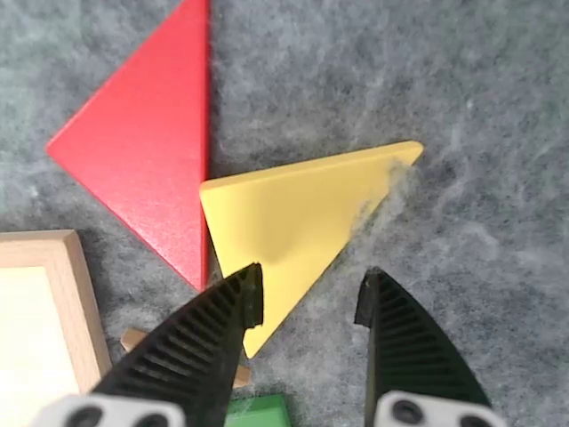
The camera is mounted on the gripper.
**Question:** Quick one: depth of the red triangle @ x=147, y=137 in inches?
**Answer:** About 5.1 inches

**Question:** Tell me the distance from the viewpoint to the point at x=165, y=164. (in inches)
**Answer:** About 5.2 inches

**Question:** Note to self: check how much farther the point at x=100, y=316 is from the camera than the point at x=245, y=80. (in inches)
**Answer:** About 1.0 inches

